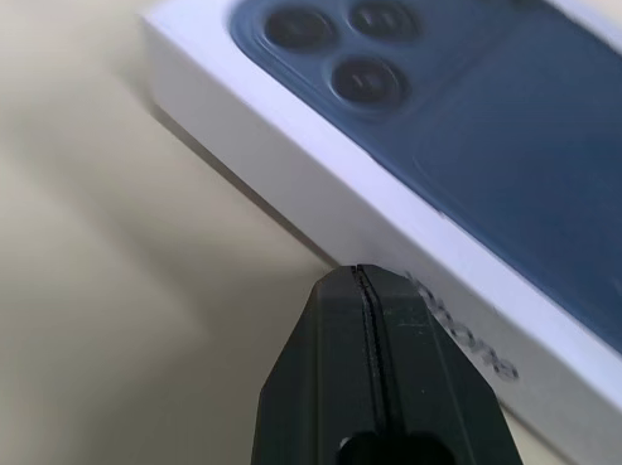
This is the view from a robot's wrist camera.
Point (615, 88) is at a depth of 118 mm.
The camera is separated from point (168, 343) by 93 mm.
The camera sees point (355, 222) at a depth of 90 mm.
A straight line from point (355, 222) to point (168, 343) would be 41 mm long.
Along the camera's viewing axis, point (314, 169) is 89 mm out.
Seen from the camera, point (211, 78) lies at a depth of 94 mm.
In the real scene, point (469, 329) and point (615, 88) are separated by 75 mm, point to point.
